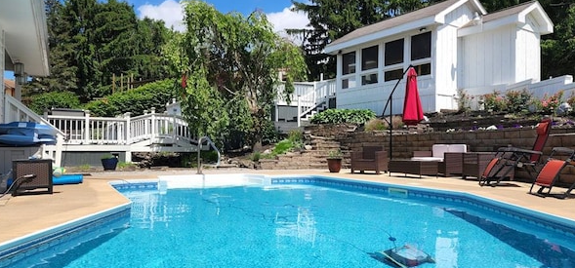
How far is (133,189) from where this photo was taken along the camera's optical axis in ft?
30.8

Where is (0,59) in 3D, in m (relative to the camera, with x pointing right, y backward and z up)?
(-6.29, -9.37, 1.63)

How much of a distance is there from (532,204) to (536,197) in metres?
0.81

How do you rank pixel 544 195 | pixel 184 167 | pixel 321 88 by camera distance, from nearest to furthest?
1. pixel 544 195
2. pixel 184 167
3. pixel 321 88

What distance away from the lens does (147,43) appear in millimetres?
36602

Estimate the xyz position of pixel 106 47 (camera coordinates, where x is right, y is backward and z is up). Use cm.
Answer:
(-1365, -3213, 658)

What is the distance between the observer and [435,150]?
10.4 meters

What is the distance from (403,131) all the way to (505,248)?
881 centimetres

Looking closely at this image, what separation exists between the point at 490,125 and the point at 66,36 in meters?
30.3

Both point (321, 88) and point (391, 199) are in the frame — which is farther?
point (321, 88)

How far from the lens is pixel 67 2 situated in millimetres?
31782

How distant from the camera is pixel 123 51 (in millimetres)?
33502

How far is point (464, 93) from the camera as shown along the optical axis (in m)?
14.4

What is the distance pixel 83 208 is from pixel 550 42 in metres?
22.7

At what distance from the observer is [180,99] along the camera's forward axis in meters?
14.5

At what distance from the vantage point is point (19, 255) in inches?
147

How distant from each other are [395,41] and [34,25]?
11.9 m

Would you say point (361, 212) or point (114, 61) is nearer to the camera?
point (361, 212)

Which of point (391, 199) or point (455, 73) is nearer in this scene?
point (391, 199)

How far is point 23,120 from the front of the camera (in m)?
10.7

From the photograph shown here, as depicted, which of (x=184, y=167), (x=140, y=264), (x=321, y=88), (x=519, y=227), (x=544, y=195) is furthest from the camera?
(x=321, y=88)

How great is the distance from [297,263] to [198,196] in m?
5.13

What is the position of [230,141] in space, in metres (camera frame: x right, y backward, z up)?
(-2.16, -16.15, -0.30)
